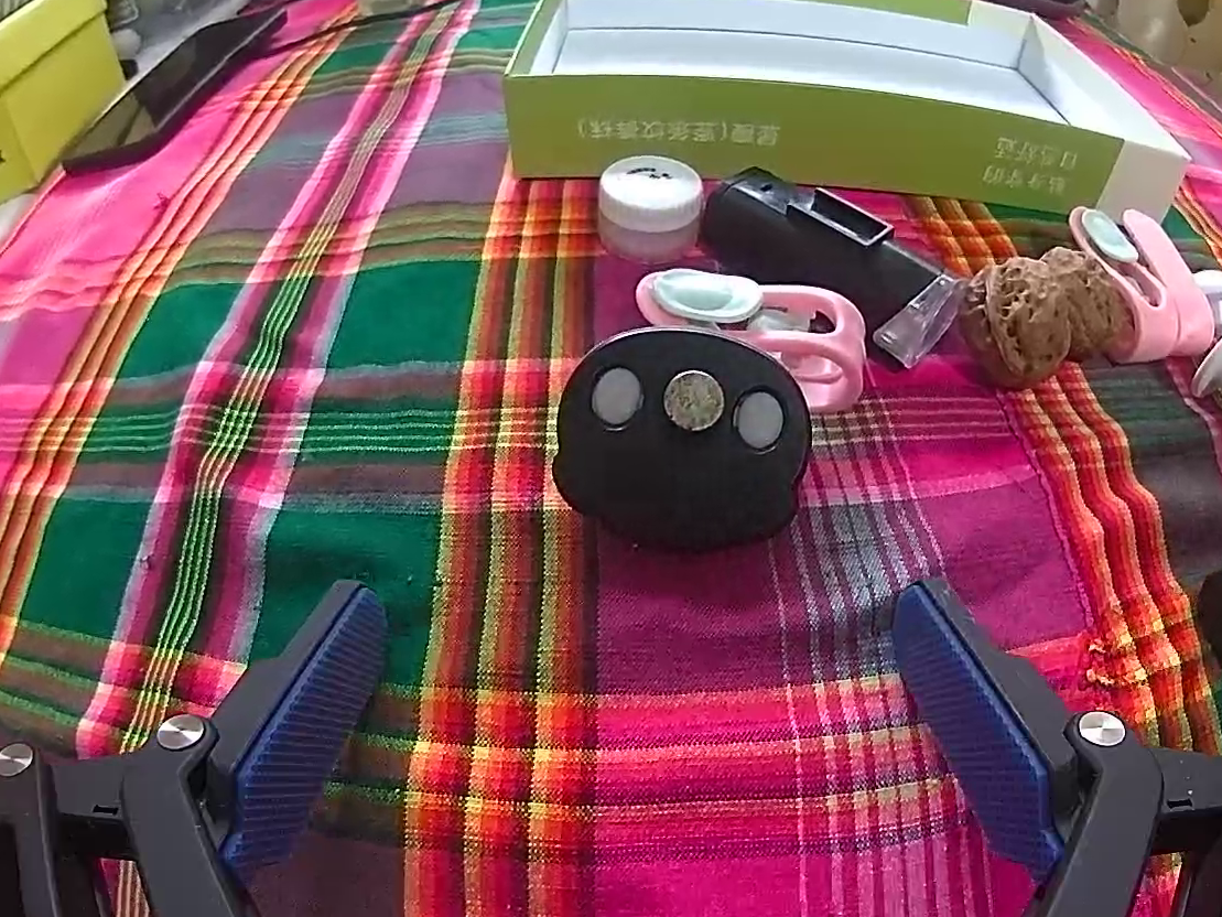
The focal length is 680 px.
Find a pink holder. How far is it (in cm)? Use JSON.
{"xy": [1144, 282], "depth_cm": 15.2}
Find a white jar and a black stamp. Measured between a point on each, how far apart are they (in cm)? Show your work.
White jar: at (650, 205), depth ≈ 16.4 cm
Black stamp: at (824, 244), depth ≈ 15.3 cm
Gap in the image plane ≈ 4.2 cm
Depth gap = 16.4 − 15.3 = 1.1 cm
Straight-line distance = √(gap in the image plane² + depth gap²) = √(4.2² + 1.1²) = 4.3 cm
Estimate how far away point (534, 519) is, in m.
0.13
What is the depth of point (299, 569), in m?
0.12
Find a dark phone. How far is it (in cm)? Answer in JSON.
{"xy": [174, 95], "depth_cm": 26.5}
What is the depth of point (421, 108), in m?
0.25
